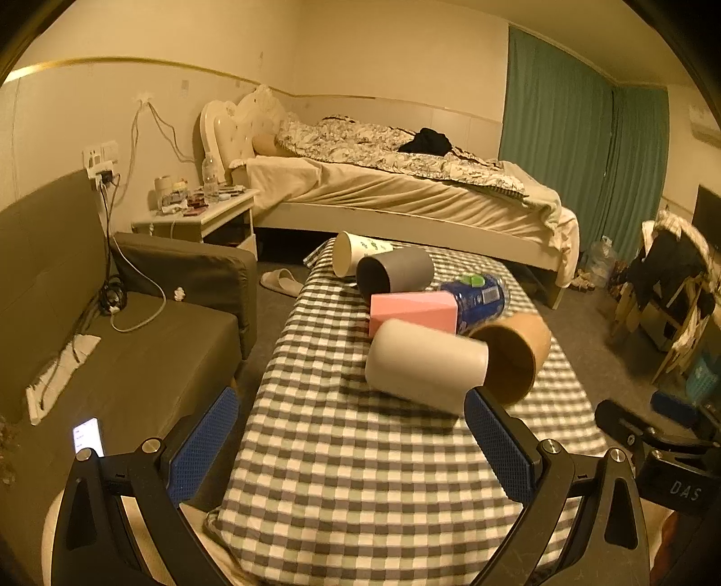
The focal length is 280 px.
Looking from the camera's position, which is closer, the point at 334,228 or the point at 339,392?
the point at 339,392

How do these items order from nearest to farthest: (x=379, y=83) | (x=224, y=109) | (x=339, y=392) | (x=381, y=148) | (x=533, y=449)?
(x=533, y=449) → (x=339, y=392) → (x=224, y=109) → (x=381, y=148) → (x=379, y=83)

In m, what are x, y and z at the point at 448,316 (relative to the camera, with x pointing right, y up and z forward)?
(0.104, -0.007, 0.281)

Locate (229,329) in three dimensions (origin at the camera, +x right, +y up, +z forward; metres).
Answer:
(-0.301, -0.051, 0.648)

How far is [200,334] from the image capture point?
58.7 cm

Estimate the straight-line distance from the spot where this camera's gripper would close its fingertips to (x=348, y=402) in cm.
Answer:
12.8

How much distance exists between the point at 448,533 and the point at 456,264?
46.4 cm

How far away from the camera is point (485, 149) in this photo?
2.175 m

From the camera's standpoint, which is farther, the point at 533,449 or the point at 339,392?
the point at 339,392

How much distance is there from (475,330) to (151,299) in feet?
2.692

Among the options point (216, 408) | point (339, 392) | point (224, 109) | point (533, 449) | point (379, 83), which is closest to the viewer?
point (533, 449)

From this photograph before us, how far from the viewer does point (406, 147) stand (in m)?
1.550

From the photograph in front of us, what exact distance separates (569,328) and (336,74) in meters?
2.829

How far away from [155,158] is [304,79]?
2013 mm

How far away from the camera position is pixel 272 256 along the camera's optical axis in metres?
1.577

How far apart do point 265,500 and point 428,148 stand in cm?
191.1

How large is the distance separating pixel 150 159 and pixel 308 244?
3.626 feet

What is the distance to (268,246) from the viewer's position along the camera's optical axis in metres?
1.658

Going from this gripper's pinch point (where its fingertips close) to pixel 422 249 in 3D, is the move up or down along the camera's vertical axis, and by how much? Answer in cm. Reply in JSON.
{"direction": "up", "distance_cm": 12.2}

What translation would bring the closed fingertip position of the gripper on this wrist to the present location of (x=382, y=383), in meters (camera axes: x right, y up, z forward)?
(0.028, -0.030, 0.105)

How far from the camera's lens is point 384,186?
119.0 cm

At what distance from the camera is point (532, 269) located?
5.437 feet

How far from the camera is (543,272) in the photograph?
1.515 metres

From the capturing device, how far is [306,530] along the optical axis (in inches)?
5.83

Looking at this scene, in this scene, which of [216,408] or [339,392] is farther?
[339,392]

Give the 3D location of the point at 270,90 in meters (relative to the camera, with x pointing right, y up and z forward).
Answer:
(-0.632, 1.738, 1.633)

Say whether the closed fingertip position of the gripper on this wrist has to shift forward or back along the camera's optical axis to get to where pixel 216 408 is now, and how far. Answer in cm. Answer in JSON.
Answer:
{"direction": "back", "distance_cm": 4.3}
